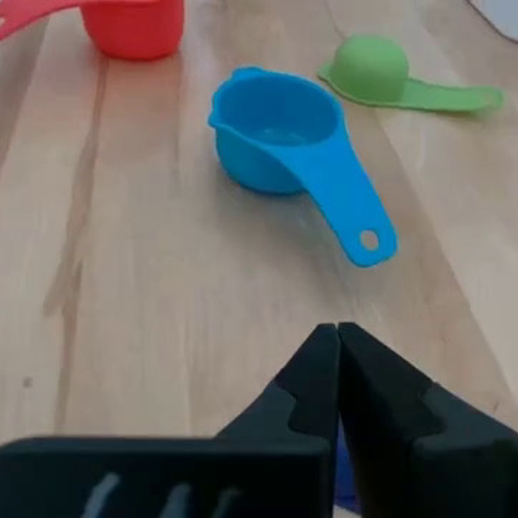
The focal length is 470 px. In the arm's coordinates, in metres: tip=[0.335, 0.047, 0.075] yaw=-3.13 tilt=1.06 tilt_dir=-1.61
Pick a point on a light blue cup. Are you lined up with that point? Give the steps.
Light blue cup: pixel (284, 150)
Spot straight below the gripper: (294, 456)
Offset right in the image: about -0.008 m
Offset up in the image: about 0.130 m
Image right, in the arm's axes = (cos(yaw), sin(yaw)) = (cos(-3.13), sin(-3.13)) = (-1.000, -0.012)
Image up, in the arm's axes = (-sin(yaw), cos(yaw)) = (0.012, -1.000)
Move = offset right * image right + offset up * image up = -0.008 * (-1.000, -0.012) + 0.130 * (0.012, -1.000) = (0.010, -0.130) m
Goal = tip + move = (0.335, 0.047) + (0.010, -0.130) = (0.345, -0.083) m
Distance to move = sqrt(0.010^2 + (-0.130)^2) = 0.130 m
Lined up (within 0.02 m)? 0.130 >= 0.02, so no
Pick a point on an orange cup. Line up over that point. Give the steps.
Orange cup: pixel (134, 28)
Spot straight below the gripper: (294, 456)
Offset right in the image: about -0.109 m
Offset up in the image: about 0.258 m
Image right, in the arm's axes = (cos(yaw), sin(yaw)) = (cos(-3.13), sin(-3.13)) = (-1.000, -0.012)
Image up, in the arm's axes = (-sin(yaw), cos(yaw)) = (0.012, -1.000)
Move = offset right * image right + offset up * image up = -0.109 * (-1.000, -0.012) + 0.258 * (0.012, -1.000) = (0.112, -0.257) m
Goal = tip + move = (0.335, 0.047) + (0.112, -0.257) = (0.447, -0.210) m
Distance to move = sqrt(0.112^2 + (-0.257)^2) = 0.280 m
Lined up before the move (within 0.02 m)? 0.280 >= 0.02, so no
